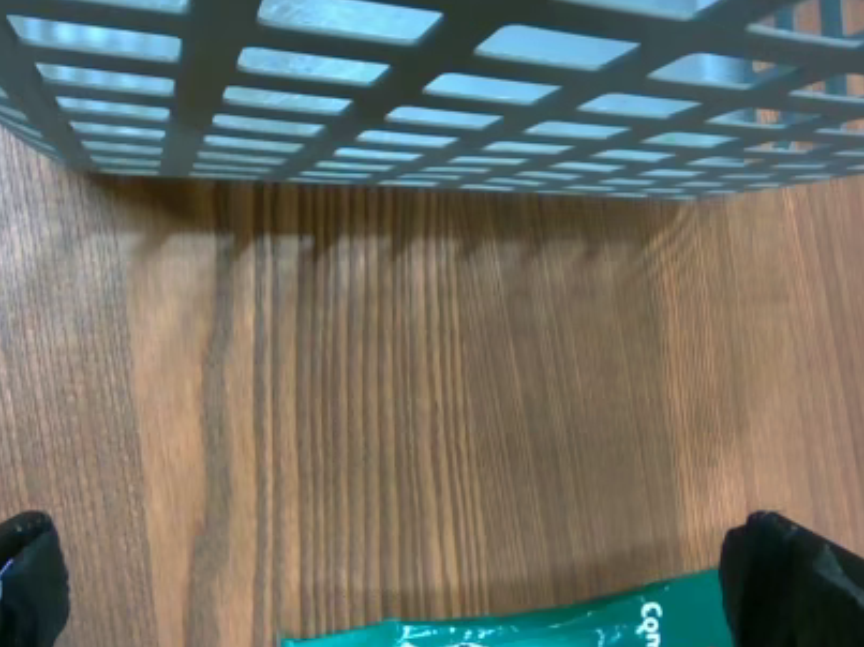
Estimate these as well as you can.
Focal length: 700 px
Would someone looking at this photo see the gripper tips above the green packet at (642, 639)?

Yes

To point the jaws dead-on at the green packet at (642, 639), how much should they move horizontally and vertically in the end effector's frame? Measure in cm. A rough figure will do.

Right: 12cm, down: 23cm

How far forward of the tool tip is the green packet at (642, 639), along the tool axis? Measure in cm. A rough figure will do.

17cm

